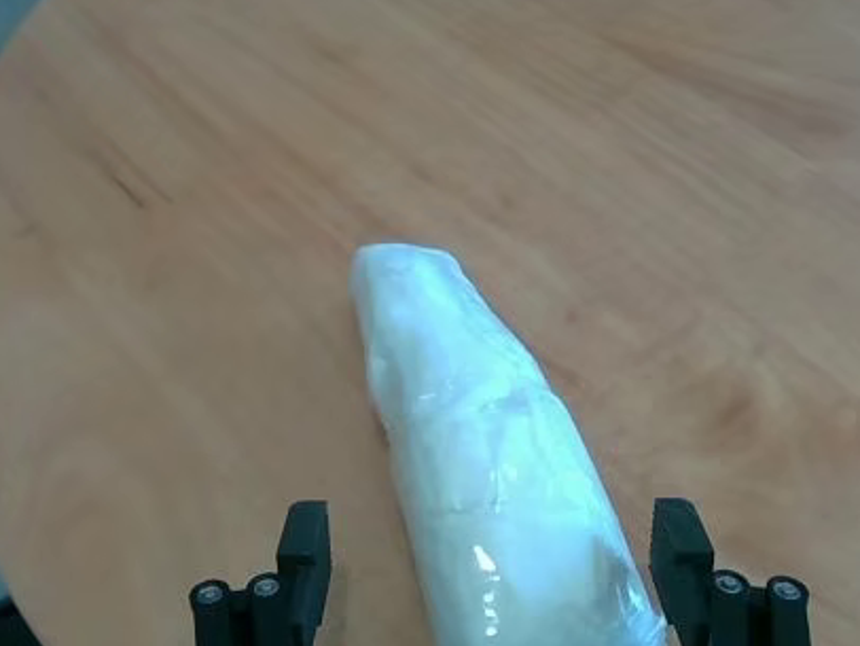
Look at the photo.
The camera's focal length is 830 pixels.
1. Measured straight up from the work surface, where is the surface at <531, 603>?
approximately 3.6 cm
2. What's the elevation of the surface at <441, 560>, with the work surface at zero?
approximately 3.1 cm
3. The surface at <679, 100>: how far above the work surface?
approximately 0.0 cm
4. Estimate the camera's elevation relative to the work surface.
approximately 21.3 cm
